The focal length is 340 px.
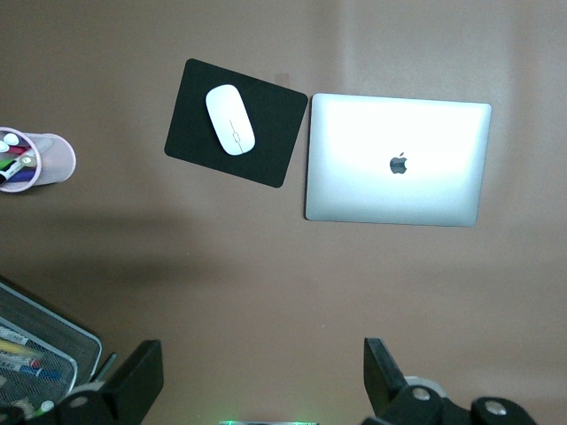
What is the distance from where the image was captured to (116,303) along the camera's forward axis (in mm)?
626

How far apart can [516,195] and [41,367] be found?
0.882m

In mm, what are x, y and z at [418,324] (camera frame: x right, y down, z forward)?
(250, 204, 645)

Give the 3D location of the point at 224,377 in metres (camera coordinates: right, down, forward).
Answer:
(-0.119, 0.310, 0.656)

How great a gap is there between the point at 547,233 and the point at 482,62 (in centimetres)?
32.8

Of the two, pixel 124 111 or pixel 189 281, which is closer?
pixel 124 111

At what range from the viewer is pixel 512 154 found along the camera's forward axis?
59.2 cm

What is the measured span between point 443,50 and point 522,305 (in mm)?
488

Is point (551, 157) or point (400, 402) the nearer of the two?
point (400, 402)

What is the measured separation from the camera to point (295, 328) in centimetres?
64.1

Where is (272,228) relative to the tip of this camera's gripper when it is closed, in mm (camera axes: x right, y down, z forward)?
(-14, -40, 443)

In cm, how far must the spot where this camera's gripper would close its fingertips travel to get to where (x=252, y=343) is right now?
51.6

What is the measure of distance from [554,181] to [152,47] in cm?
72.2

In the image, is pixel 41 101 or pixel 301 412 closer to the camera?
pixel 41 101

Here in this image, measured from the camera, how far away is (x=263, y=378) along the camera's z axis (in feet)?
2.160

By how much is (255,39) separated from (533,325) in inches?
28.59

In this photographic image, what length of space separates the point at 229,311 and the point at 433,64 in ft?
1.820

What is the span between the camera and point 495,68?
1.858ft

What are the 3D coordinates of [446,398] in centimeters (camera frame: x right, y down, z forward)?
(5.0, 5.7, 10.6)

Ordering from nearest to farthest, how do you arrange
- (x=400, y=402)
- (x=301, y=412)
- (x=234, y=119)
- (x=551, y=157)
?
(x=400, y=402) → (x=234, y=119) → (x=551, y=157) → (x=301, y=412)

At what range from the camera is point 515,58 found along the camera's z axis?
56.4 cm

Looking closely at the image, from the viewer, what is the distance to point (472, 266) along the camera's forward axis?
627 millimetres

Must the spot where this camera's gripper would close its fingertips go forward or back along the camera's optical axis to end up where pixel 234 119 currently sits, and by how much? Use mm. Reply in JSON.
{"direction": "forward", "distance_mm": 387}

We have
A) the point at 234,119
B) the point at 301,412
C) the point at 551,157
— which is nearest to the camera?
the point at 234,119

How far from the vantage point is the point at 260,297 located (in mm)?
629

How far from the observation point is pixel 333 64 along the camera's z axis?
0.560 metres

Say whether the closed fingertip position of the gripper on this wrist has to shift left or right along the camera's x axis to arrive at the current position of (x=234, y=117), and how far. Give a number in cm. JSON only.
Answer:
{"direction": "left", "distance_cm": 7.3}
